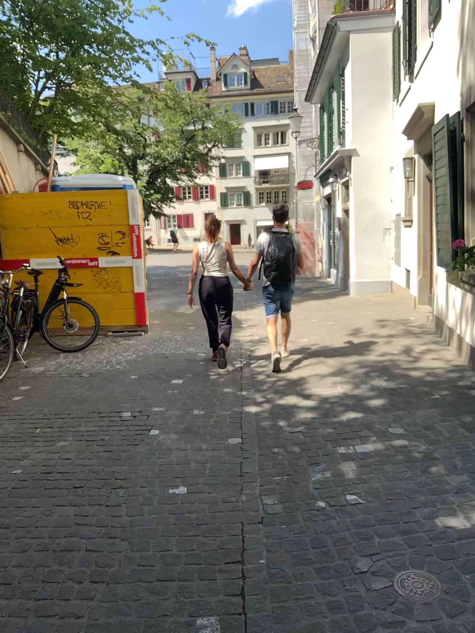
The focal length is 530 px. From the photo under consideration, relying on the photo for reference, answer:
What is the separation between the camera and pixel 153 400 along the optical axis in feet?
15.4

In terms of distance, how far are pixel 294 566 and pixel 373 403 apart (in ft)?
7.17

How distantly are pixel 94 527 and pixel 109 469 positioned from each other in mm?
655

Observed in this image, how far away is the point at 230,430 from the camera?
3.97m

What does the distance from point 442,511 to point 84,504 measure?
187 cm

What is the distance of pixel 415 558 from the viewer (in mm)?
2281

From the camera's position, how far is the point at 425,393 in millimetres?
4363

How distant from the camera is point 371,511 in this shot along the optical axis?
268cm

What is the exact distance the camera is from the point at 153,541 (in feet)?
8.35

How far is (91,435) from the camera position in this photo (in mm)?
3889

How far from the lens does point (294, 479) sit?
311cm

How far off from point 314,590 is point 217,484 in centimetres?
106

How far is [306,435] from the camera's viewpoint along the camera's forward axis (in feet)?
12.4

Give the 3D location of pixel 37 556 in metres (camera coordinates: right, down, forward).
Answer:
(-0.93, 1.11, 2.44)

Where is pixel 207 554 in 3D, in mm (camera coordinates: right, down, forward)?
(-141, 1100, 2441)

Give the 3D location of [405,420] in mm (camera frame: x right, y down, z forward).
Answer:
(1207, 763, 3832)
